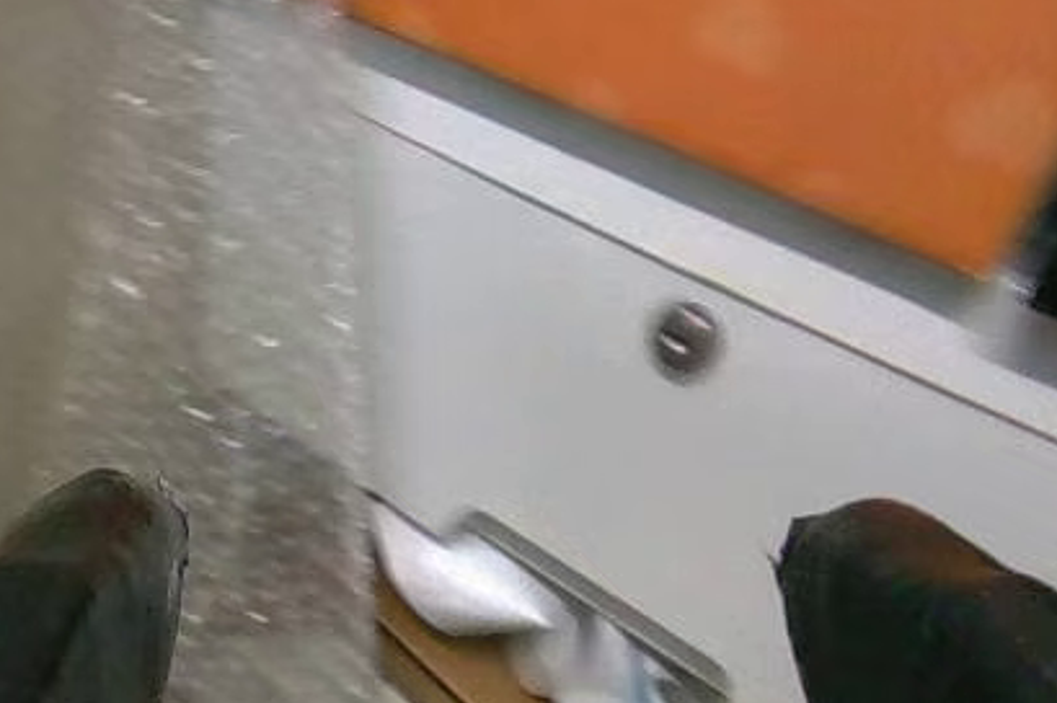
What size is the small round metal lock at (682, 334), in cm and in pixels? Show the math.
True span ~ 2.0 cm
Edge pixels: (669, 308), (701, 373)
Span in the image = sqrt((701 - 669)**2 + (373 - 308)**2) = 72 px
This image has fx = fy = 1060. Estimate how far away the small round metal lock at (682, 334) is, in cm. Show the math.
Distance from the camera = focal length * true span / span in the image = 1060 * 2.0 / 72 = 29.4 cm
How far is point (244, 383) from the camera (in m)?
0.367
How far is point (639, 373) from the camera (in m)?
0.299
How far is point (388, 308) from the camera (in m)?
0.336
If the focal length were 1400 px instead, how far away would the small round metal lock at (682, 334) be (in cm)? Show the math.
Distance from the camera = focal length * true span / span in the image = 1400 * 2.0 / 72 = 38.9 cm
